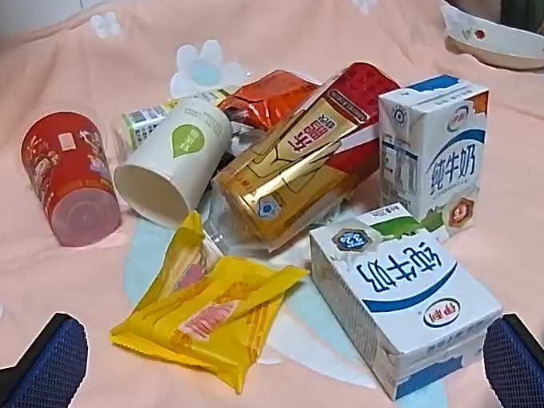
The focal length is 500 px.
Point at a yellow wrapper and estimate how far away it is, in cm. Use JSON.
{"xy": [203, 318], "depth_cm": 25.6}
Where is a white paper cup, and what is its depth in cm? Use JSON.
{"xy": [163, 181], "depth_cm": 32.8}
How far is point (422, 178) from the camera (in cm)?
29.5
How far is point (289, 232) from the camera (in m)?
0.326
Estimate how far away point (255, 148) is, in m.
0.333
